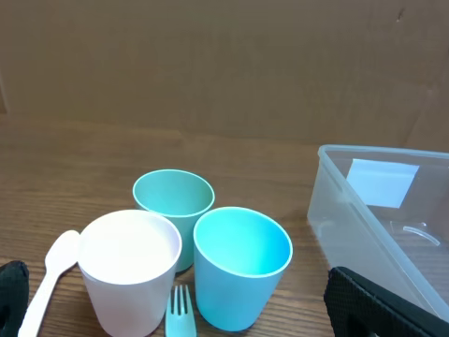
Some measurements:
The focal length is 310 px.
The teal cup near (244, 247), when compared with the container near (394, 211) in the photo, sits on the left.
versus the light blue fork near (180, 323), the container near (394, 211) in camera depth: farther
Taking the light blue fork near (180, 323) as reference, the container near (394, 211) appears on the right side in the photo.
